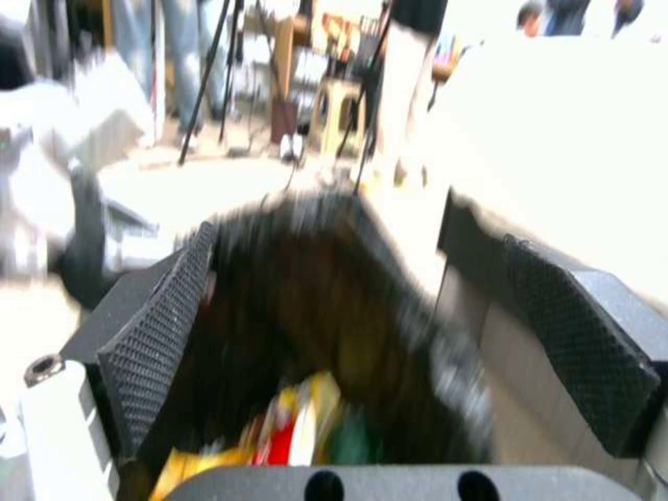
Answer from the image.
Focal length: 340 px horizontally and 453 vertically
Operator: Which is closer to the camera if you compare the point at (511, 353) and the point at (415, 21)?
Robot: The point at (511, 353).
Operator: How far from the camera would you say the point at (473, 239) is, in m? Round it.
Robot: 0.7 m.
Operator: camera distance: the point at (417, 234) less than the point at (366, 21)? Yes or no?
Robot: Yes.
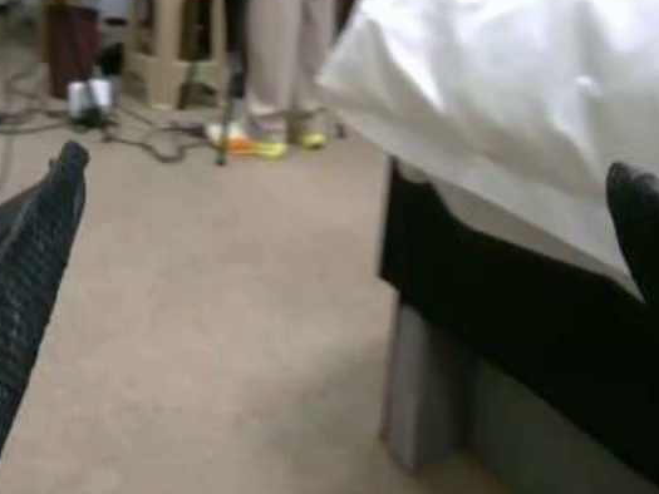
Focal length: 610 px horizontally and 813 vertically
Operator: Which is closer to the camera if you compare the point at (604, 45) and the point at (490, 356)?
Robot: The point at (604, 45).
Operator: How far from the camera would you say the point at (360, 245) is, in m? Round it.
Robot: 1.5 m.
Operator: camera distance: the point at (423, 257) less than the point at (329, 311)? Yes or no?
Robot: Yes.
